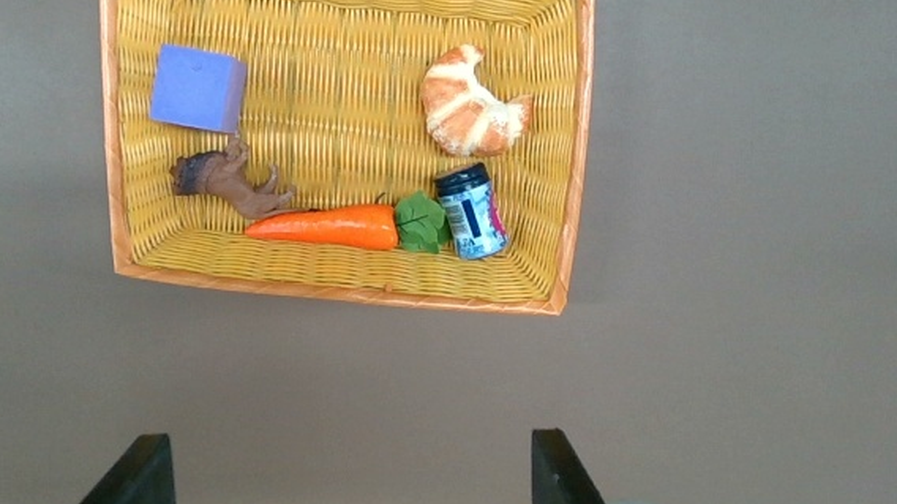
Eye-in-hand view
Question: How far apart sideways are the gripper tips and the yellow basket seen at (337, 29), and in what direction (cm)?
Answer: 3.7 cm left.

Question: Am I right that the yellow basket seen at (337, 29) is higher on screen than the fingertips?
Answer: Yes.

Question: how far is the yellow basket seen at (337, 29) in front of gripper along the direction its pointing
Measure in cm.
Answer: 40.0 cm.

